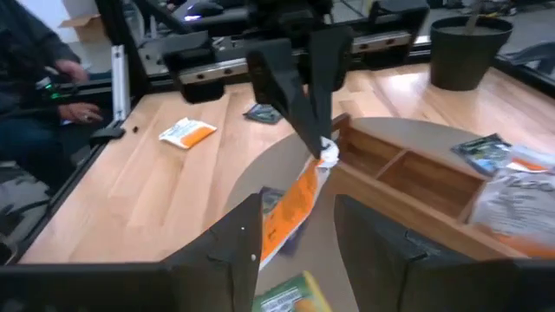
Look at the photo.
Pulling the orange-and-white packet near x=189, y=130 to centre it in the picture: is the leading edge its left or right side?
(A) left
(B) right
Answer: B
Which of the orange-and-white packet near x=189, y=130 or the yellow-green packet near x=296, y=295 does not have the other one to its left, from the camera's view?
(A) the yellow-green packet
(B) the orange-and-white packet
Answer: B
Would the orange-and-white packet near x=189, y=130 need a longer hook than the yellow-green packet near x=296, y=295 to pull it in to the camera?
(A) no
(B) yes
Answer: B
Dragging both straight at the camera, does the orange-and-white packet near x=189, y=130 reach it after the yellow-green packet near x=296, y=295?
(A) no
(B) yes
Answer: B
